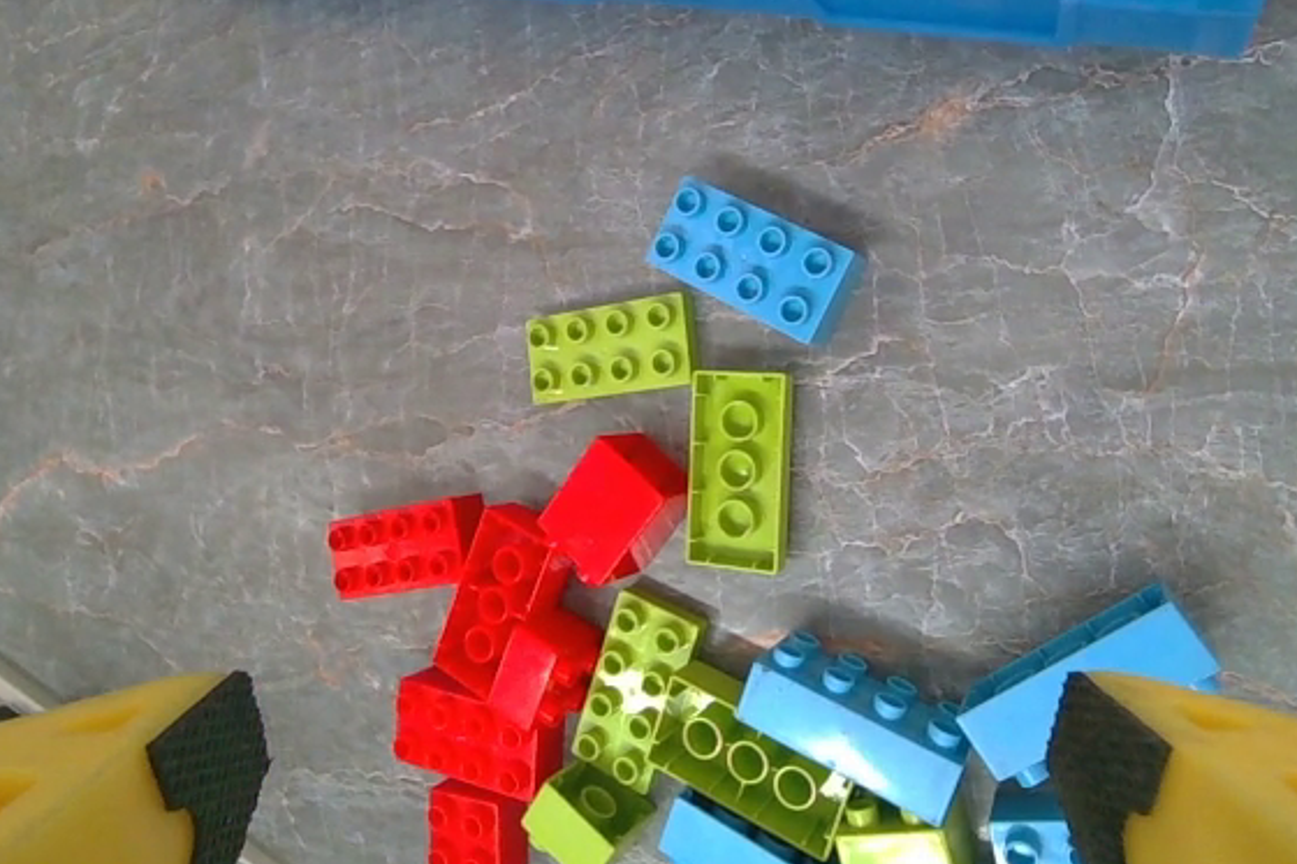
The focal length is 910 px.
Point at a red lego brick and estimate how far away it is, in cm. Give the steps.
Location: (392, 552)
Edge pixels: (402, 509), (417, 586)
Apparent size = √((417 − 402)² + (586 − 509)²) = 78 px
Physical size ≈ 2.9 cm
Distance = focal length × physical size / apparent size = 910 × 2.9 / 78 = 33.8 cm
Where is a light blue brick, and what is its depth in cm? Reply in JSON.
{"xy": [1142, 635], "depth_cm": 22.5}
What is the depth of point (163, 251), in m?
0.44
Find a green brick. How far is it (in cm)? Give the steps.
Location: (742, 408)
Edge pixels: (736, 567), (744, 373)
Apparent size = √((744 − 736)² + (567 − 373)²) = 194 px
Physical size ≈ 6.4 cm
Distance = focal length × physical size / apparent size = 910 × 6.4 / 194 = 30.0 cm
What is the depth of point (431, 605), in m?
0.36
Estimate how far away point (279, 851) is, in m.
0.40
